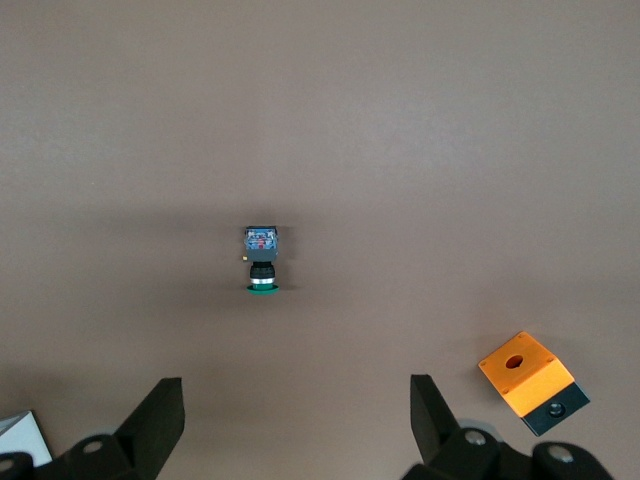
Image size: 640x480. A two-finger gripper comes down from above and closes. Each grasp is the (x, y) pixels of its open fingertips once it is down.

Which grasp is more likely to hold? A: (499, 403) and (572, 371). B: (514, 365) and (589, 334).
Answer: A

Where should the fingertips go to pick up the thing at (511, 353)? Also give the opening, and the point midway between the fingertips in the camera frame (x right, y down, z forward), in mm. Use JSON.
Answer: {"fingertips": [[501, 407], [565, 360]], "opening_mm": 90, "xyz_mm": [244, 165, 443]}

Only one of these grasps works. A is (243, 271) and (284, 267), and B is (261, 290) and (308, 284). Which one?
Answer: A

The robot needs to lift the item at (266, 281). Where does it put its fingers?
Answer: [[238, 257], [286, 257]]

